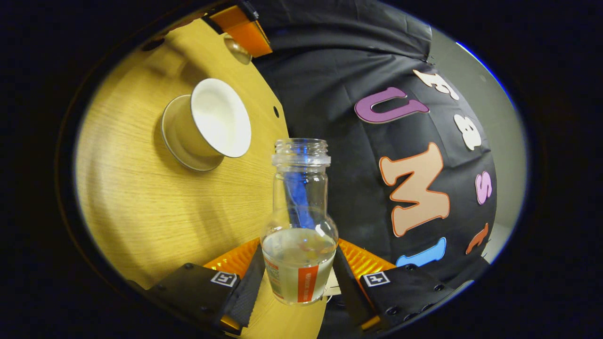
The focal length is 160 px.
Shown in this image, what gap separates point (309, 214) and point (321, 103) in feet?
2.39

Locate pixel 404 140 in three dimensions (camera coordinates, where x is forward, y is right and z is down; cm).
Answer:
(53.0, 44.2, -16.0)

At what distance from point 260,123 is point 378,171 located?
1.547 ft

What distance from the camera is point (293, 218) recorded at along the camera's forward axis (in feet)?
0.32

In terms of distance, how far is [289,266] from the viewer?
0.09 meters

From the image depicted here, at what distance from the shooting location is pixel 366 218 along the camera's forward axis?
0.52 meters

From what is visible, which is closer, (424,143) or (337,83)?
(424,143)

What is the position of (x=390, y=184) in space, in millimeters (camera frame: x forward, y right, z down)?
(516, 341, 49)

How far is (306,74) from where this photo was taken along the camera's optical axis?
72.7 centimetres

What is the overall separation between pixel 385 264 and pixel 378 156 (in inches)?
21.89

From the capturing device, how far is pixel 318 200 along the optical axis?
0.10 m

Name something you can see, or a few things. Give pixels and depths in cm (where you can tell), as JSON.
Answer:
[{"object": "teacup", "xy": [212, 122]}, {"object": "bottle", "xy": [299, 226], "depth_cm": 9.5}]

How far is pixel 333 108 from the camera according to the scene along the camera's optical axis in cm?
65.7

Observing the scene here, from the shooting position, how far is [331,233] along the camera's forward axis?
0.333 ft

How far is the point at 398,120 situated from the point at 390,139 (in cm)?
12.9

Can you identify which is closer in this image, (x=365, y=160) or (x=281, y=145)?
(x=281, y=145)

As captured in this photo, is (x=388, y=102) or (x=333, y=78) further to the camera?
(x=333, y=78)

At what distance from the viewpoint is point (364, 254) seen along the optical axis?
101 millimetres
